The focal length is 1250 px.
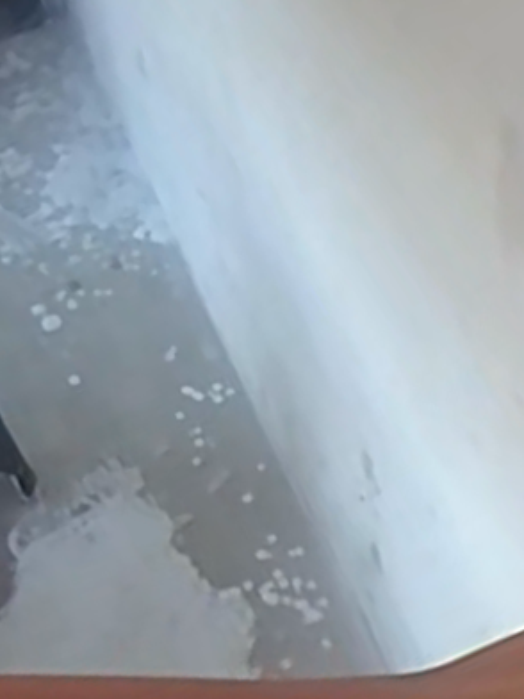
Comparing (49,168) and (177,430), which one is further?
(49,168)

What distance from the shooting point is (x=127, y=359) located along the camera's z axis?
2.081m

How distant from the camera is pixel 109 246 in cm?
226.4

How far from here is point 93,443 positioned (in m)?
2.041

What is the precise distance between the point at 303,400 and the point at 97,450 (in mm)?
357

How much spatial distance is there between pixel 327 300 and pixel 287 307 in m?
0.073

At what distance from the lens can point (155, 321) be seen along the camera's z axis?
2.093m

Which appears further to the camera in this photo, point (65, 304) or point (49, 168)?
point (49, 168)

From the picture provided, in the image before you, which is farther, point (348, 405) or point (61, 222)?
point (61, 222)

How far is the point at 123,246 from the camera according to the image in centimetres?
223.8

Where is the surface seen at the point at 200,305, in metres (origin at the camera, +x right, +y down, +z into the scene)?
(-0.104, -0.074, 2.111)

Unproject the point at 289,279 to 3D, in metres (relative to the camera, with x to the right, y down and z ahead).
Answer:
(0.046, -0.121, 2.135)

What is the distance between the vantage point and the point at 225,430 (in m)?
2.025

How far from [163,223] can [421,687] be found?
211.3cm

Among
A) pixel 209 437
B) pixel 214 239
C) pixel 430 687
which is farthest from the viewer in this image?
pixel 214 239

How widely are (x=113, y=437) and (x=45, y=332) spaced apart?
0.236m

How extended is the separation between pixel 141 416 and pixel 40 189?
1.924 feet

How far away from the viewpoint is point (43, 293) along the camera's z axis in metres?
2.210

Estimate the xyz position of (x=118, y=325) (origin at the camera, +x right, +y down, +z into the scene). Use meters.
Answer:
(-0.244, -0.041, 2.116)

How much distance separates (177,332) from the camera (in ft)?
6.814

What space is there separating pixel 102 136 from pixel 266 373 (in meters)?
0.657

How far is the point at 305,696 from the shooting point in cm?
25.1

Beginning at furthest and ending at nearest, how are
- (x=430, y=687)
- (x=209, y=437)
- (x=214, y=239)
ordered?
(x=214, y=239), (x=209, y=437), (x=430, y=687)
